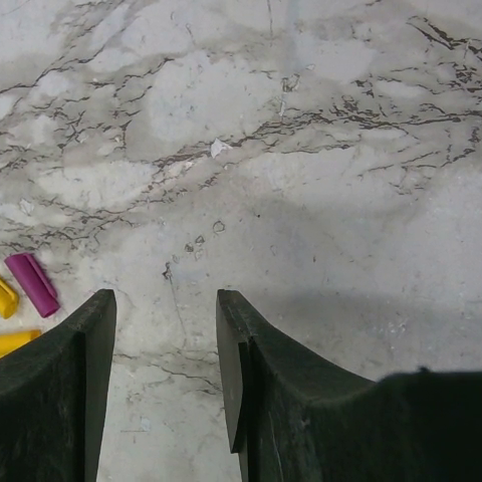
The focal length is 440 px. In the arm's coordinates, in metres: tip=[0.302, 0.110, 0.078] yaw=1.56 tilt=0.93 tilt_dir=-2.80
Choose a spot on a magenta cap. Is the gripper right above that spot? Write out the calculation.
Magenta cap: pixel (22, 265)
Spot straight below the gripper: (229, 278)
Error right in the image ≈ -0.121 m
Error up in the image ≈ 0.004 m
Image right, in the arm's axes = (cos(yaw), sin(yaw)) = (cos(1.56), sin(1.56)) = (0.011, 1.000)
Image up, in the arm's axes = (-sin(yaw), cos(yaw)) = (-1.000, 0.011)
Move = error right × image right + error up × image up = -0.121 × (0.011, 1.000) + 0.004 × (-1.000, 0.011) = (-0.005, -0.121) m
Goal = tip + move = (0.302, 0.110) + (-0.005, -0.121) = (0.297, -0.011) m
Distance to move = √((-0.005)² + (-0.121)²) = 0.121 m
Lined up (within 0.02 m)? 0.121 ≥ 0.02, so no
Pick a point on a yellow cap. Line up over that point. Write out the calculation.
Yellow cap: pixel (1, 296)
Spot straight below the gripper: (229, 278)
Error right in the image ≈ -0.140 m
Error up in the image ≈ -0.015 m
Image right, in the arm's axes = (cos(yaw), sin(yaw)) = (cos(1.56), sin(1.56)) = (0.011, 1.000)
Image up, in the arm's axes = (-sin(yaw), cos(yaw)) = (-1.000, 0.011)
Move = error right × image right + error up × image up = -0.140 × (0.011, 1.000) + (-0.015) × (-1.000, 0.011) = (0.013, -0.140) m
Goal = tip + move = (0.302, 0.110) + (0.013, -0.140) = (0.315, -0.030) m
Distance to move = √(0.013² + (-0.140)²) = 0.141 m
Lined up before the move (within 0.02 m)? 0.141 ≥ 0.02, so no
